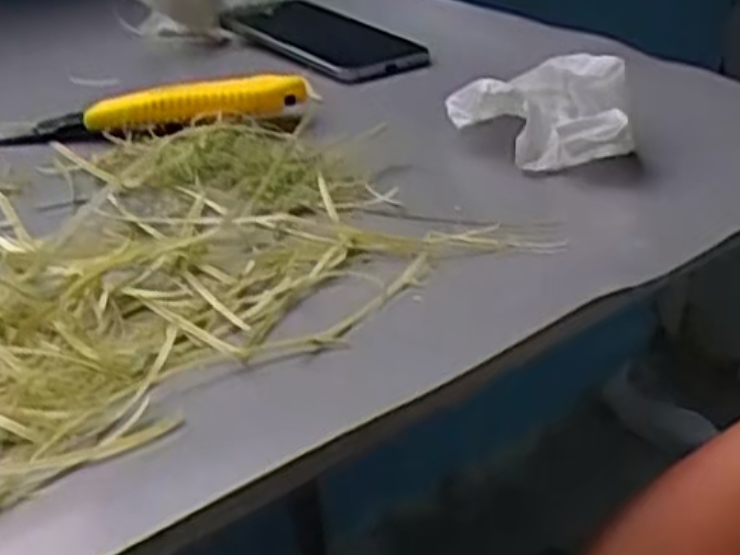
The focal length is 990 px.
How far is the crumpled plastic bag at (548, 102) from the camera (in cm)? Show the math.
Opposite edges: (451, 122), (627, 81)
Real span ≈ 9.5 cm
Span in the image = √((627 - 451)² + (122 - 81)²) = 181 px
Depth = focal length × real span / span in the image = 990 × 9.5 / 181 = 52.0 cm
